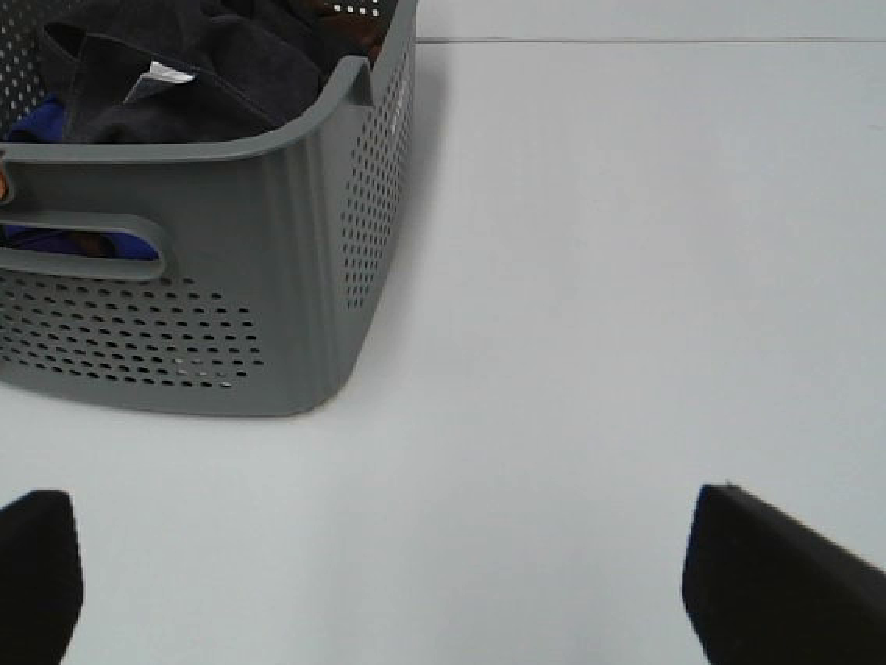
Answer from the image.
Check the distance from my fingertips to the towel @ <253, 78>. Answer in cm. About 43.3 cm straight-line.
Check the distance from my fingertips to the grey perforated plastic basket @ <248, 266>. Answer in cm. About 23.4 cm straight-line.
